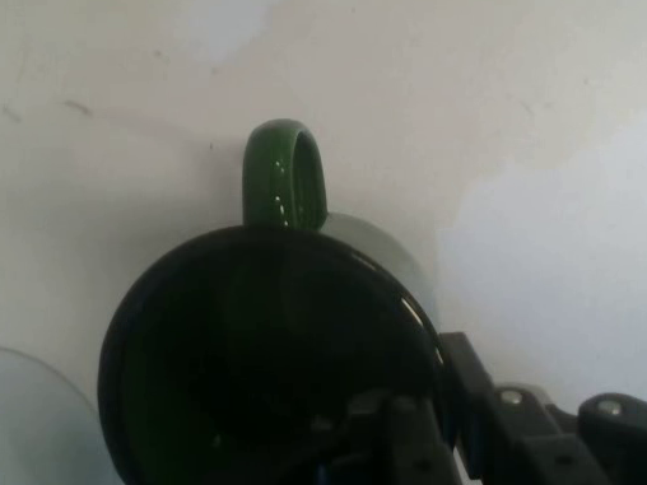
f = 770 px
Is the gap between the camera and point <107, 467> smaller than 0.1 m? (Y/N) N
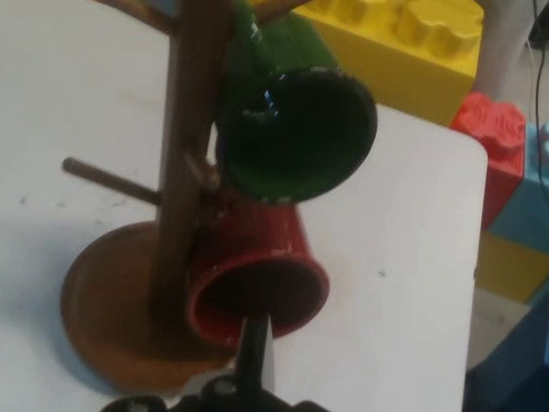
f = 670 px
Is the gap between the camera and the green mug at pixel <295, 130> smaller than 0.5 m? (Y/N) Y
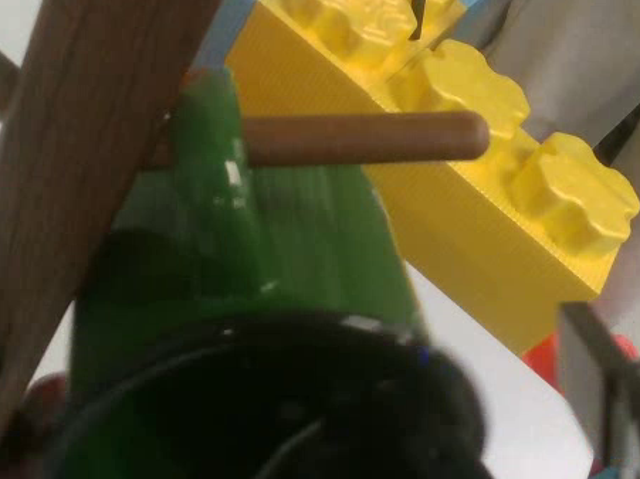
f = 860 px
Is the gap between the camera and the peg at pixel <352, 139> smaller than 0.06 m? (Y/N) N
